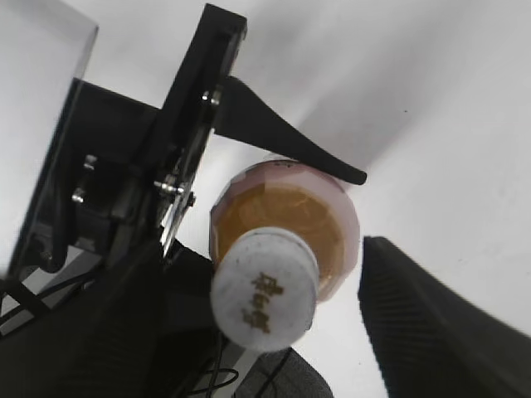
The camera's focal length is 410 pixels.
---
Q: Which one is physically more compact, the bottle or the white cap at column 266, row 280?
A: The white cap.
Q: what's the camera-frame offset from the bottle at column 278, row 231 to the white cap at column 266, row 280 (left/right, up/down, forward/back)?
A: 0.4 cm to the left / 1.1 cm down / 1.3 cm back.
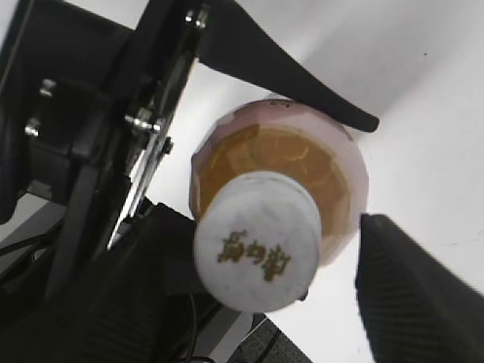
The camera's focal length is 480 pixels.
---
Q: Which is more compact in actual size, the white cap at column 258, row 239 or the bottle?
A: The white cap.
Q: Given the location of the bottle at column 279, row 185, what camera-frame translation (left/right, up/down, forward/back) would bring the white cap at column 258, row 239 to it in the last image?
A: 0.5 cm to the right / 1.2 cm up / 0.6 cm forward.
